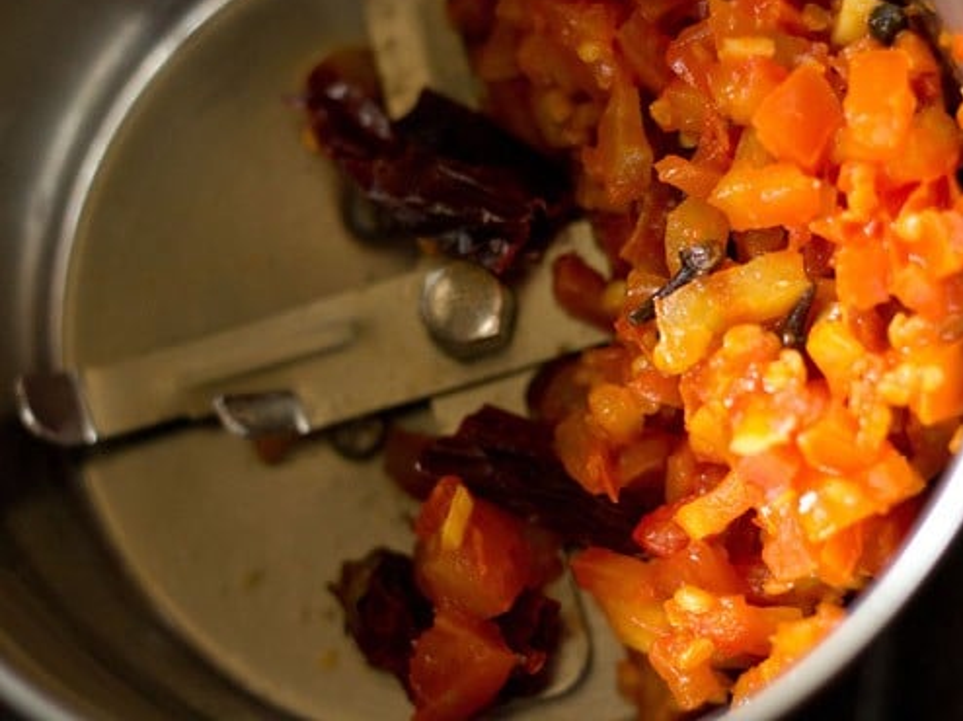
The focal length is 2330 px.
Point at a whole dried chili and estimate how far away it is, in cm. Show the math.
Pixel: (435, 166)
Opposite edges: (307, 88), (550, 234)
Apparent size = √((550 - 307)² + (234 - 88)²) = 283 px
Physical size ≈ 3.1 cm
Distance = focal length · physical size / apparent size = 2330 · 3.1 / 283 = 25.5 cm
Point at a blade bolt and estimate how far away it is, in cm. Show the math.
Pixel: (466, 310)
Opposite edges: (431, 271), (501, 347)
Apparent size = √((501 - 431)² + (347 - 271)²) = 103 px
Physical size ≈ 1.1 cm
Distance = focal length · physical size / apparent size = 2330 · 1.1 / 103 = 24.9 cm
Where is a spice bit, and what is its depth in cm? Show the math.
Pixel: (685, 275)
Opposite edges: (630, 322), (718, 242)
Apparent size = √((718 - 630)² + (322 - 242)²) = 119 px
Physical size ≈ 1.2 cm
Distance = focal length · physical size / apparent size = 2330 · 1.2 / 119 = 23.5 cm
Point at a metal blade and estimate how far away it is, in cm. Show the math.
Pixel: (303, 363)
Opposite edges: (22, 416), (595, 328)
Apparent size = √((595 - 22)² + (416 - 328)²) = 580 px
Physical size ≈ 6.3 cm
Distance = focal length · physical size / apparent size = 2330 · 6.3 / 580 = 25.3 cm
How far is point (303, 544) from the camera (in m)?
0.257
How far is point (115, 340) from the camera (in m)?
0.263
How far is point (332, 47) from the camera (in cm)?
26.8
